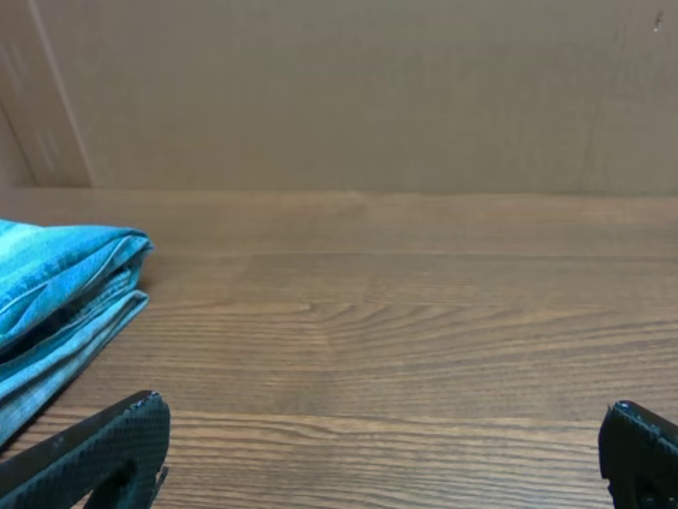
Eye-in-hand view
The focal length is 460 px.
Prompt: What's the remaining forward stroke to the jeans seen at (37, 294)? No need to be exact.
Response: Roughly 18 centimeters ahead of the tips.

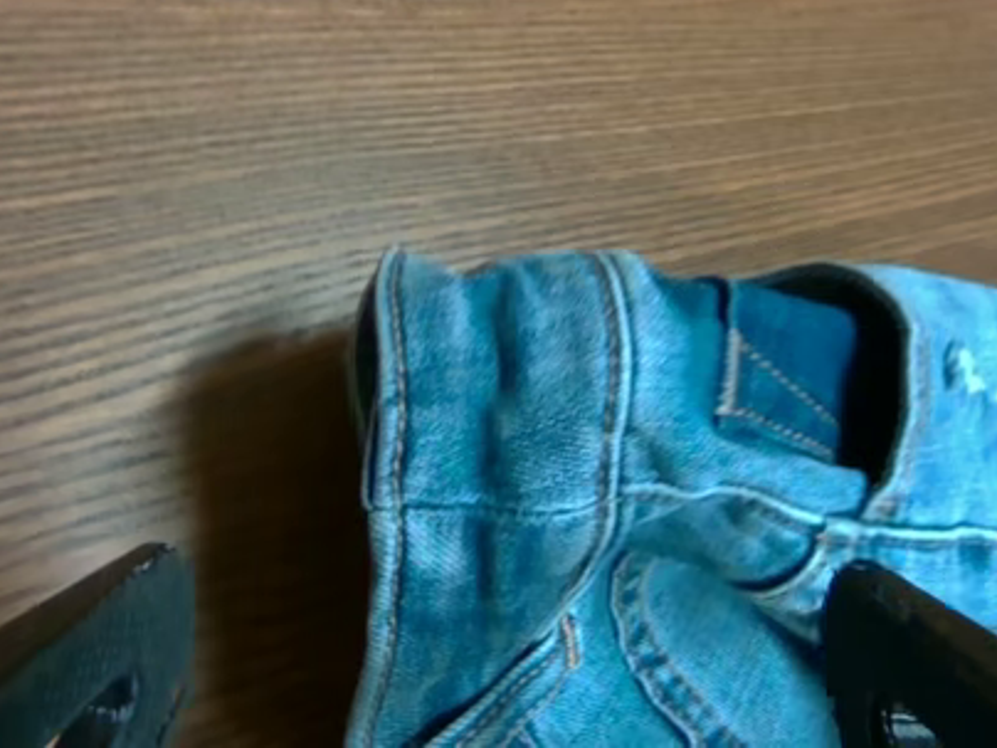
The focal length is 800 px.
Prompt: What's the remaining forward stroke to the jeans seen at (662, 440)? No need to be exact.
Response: Roughly 5 centimeters ahead of the tips.

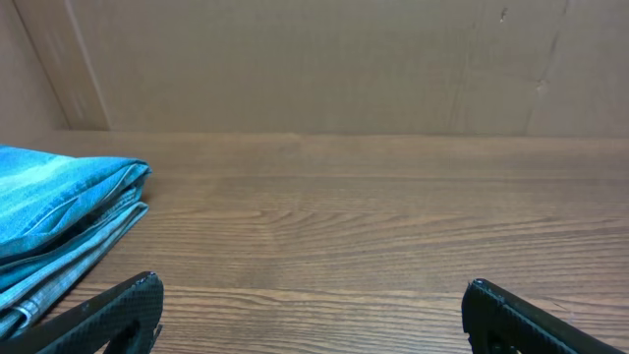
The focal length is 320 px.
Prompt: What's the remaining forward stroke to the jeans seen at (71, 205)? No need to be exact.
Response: Roughly 18 centimeters ahead of the tips.

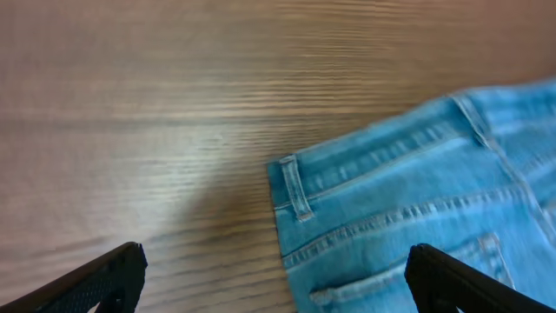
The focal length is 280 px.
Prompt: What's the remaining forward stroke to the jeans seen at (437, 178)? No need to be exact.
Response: Roughly 11 centimeters ahead of the tips.

